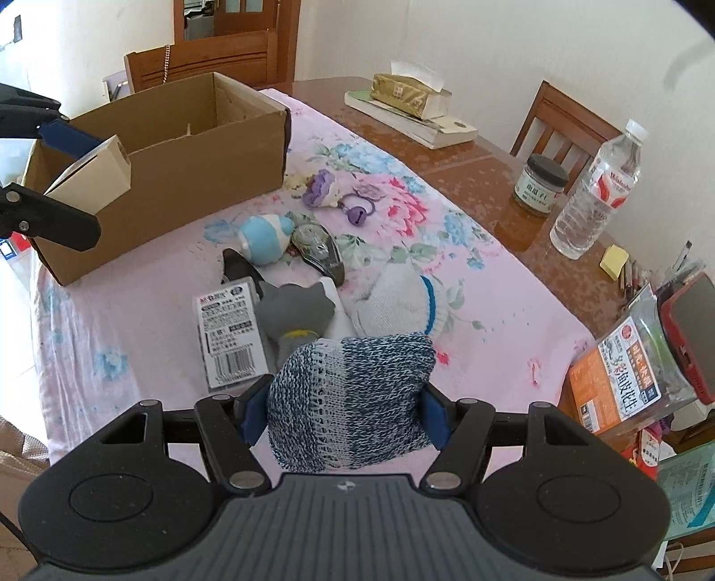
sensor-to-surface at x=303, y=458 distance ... 4.6 inches
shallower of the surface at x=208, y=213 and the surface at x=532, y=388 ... The surface at x=532, y=388
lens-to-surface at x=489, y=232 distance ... 15.4 inches
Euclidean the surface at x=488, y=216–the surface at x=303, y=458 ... 16.1 inches
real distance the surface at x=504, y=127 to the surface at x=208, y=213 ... 50.2 inches
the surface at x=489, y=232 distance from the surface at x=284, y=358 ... 12.3 inches
